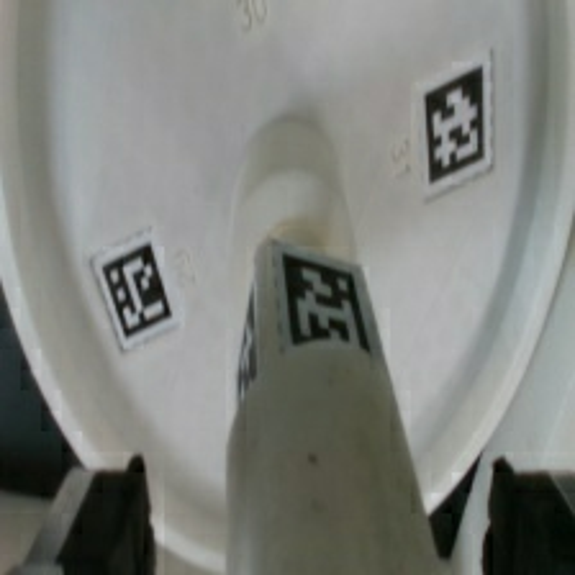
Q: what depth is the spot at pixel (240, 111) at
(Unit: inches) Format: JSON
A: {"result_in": 5.5}
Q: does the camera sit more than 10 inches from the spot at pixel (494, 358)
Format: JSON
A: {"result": false}
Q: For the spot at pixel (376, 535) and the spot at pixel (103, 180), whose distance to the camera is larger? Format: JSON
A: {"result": "spot at pixel (103, 180)"}
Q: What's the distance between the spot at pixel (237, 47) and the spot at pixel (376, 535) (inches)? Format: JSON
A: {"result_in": 3.9}
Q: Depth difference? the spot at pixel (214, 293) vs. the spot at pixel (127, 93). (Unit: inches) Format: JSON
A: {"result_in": 1.0}
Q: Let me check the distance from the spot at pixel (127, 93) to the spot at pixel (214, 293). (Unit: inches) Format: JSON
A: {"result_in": 2.0}
